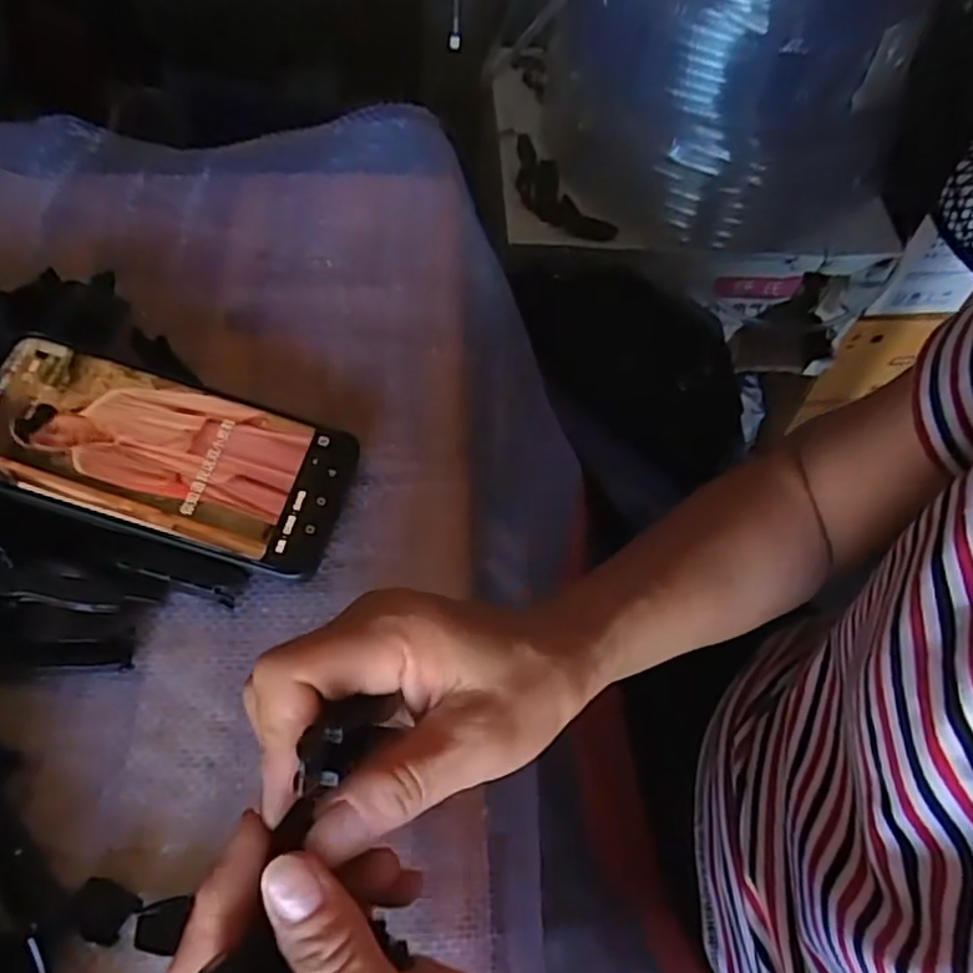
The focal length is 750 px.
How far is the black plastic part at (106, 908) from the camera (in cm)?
26.9
